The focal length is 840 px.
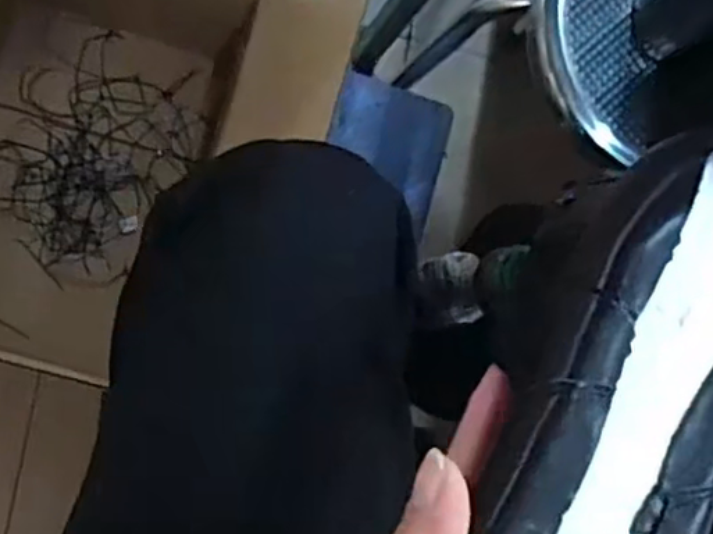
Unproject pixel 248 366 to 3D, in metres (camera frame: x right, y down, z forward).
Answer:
(-0.057, 0.051, 0.425)

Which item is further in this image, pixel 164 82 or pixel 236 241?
pixel 164 82

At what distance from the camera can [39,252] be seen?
1.030 meters

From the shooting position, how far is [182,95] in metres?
1.088

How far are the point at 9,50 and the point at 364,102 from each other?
1.531ft

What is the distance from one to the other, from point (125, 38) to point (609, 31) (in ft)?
2.023

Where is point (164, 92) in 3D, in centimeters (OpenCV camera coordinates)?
(-25.3, -22.5, 108.4)

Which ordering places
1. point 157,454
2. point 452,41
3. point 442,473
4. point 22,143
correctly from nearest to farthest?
point 442,473 → point 157,454 → point 452,41 → point 22,143

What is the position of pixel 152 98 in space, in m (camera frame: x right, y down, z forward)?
(-0.269, -0.218, 1.083)

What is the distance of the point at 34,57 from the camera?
1046mm

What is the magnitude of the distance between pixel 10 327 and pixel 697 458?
36.48 inches

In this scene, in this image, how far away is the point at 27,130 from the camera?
1032 mm

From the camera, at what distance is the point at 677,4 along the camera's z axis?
713mm

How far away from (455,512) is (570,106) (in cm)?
54.8

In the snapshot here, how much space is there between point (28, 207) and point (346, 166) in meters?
0.724

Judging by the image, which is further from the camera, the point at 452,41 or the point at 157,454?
the point at 452,41

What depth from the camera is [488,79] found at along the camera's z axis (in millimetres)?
1258

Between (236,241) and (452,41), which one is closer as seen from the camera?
(236,241)

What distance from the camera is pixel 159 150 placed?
1082 millimetres

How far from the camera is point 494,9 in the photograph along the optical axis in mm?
815

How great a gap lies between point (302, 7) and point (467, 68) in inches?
17.04

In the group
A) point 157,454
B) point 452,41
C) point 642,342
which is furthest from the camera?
point 452,41

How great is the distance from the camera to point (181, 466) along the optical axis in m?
0.414
